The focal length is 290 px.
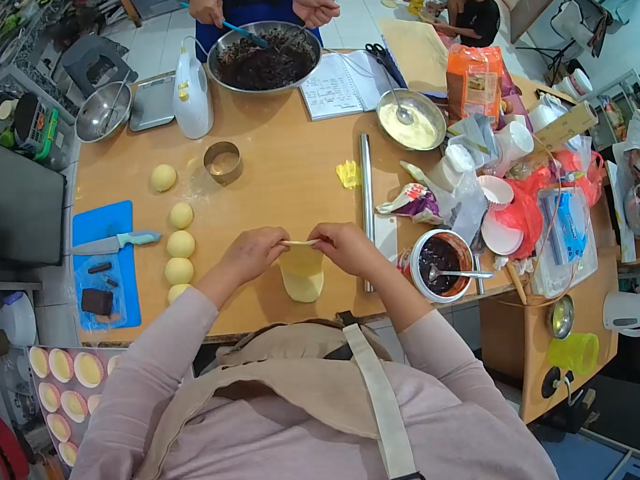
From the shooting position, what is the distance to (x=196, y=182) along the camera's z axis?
23.56 inches

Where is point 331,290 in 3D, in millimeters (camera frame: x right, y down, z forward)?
(23, 103, 585)

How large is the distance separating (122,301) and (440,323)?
0.63 meters

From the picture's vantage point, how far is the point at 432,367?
0.35m

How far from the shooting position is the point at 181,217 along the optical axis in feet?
1.83

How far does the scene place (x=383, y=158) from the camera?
0.64 metres

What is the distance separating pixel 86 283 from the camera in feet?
1.72

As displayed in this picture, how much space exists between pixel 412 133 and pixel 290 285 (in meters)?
0.45

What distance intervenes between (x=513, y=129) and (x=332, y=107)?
1.529 feet

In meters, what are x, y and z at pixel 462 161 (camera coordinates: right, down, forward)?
(0.306, -0.172, 0.545)

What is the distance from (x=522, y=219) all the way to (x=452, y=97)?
1.117 ft

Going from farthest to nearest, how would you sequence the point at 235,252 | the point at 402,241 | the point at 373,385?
the point at 402,241 → the point at 235,252 → the point at 373,385

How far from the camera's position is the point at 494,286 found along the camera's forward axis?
25.00 inches

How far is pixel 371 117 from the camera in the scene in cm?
66.3

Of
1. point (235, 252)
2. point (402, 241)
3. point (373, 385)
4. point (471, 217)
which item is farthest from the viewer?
point (402, 241)

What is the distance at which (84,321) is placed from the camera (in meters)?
0.49

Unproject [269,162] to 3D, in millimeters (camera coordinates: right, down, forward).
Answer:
(-110, -173, 614)

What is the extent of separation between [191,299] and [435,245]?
18.12 inches

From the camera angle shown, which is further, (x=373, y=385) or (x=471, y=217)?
(x=471, y=217)

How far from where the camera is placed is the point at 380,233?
61.4 cm

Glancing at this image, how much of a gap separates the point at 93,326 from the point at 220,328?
1.088ft

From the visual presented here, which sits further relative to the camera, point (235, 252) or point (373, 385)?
point (235, 252)

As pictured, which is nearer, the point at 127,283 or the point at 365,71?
the point at 127,283
